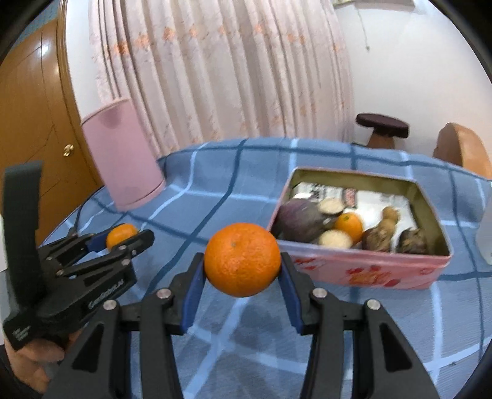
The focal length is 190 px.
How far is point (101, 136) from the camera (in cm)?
26.6
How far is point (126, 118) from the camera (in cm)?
28.7
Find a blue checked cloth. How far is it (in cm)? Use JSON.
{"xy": [241, 349], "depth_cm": 12.6}
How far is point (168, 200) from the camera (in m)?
0.343
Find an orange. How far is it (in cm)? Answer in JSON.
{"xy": [241, 261], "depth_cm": 9.7}
